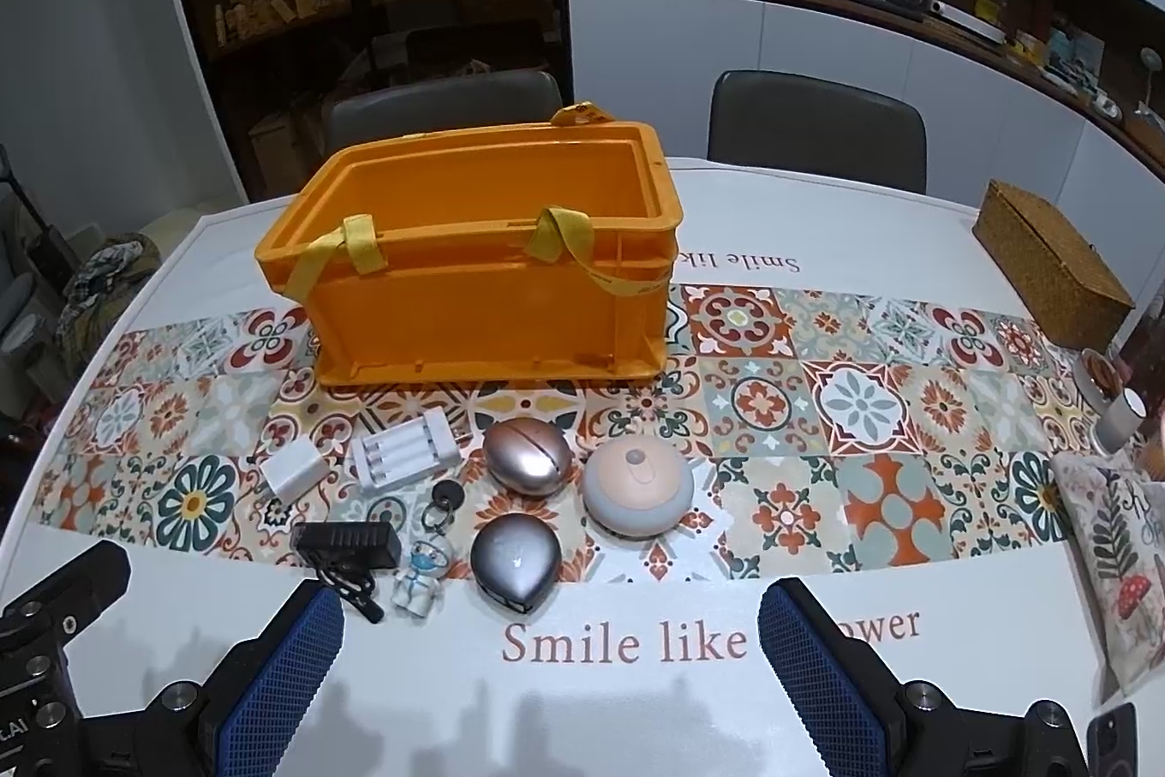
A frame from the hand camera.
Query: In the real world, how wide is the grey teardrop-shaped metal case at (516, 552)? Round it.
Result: 5cm.
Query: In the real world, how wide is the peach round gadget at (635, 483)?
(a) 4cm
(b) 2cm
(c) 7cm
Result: (c) 7cm
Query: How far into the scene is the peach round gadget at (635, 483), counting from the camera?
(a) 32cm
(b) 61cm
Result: (a) 32cm
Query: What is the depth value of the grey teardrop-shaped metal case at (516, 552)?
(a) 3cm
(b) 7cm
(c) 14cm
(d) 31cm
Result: (d) 31cm
